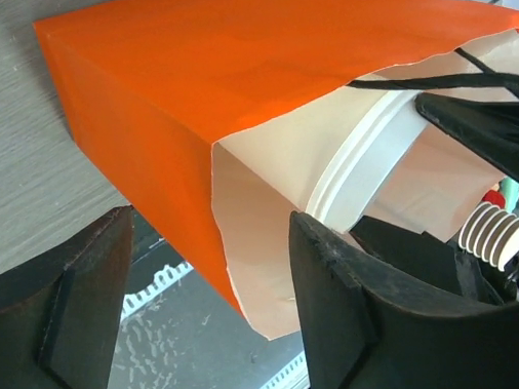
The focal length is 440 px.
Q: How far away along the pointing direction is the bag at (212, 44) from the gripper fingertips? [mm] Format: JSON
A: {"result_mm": 135}
